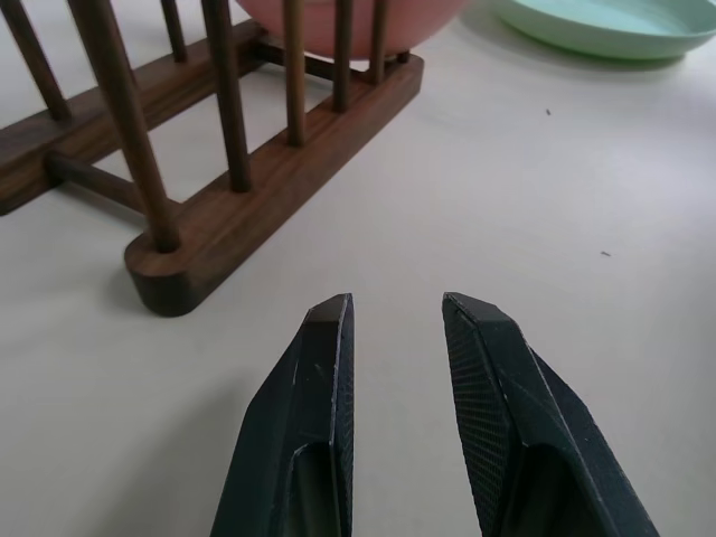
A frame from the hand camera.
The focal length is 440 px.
Operator: Tell me the distance from the viewpoint to the spot at pixel (116, 518).
Robot: 104 mm
Operator: What's the 3D distance the spot at pixel (16, 340) to the spot at pixel (227, 50)?
Robot: 110 mm
Operator: How far are the spot at pixel (517, 431) and the spot at pixel (104, 76) from each other?
Robot: 114 mm
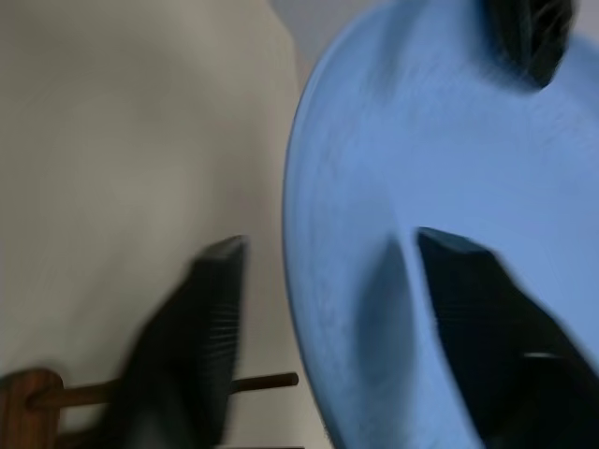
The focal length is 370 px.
Operator: Tell me the distance from the viewpoint to the spot at pixel (359, 403).
Robot: 86 mm
Operator: What's the 3D distance the spot at pixel (359, 403) to the spot at pixel (469, 146)?
Robot: 105 mm
Operator: How far are the spot at pixel (322, 210) and the spot at pixel (363, 290) from each other?
Robot: 25 mm
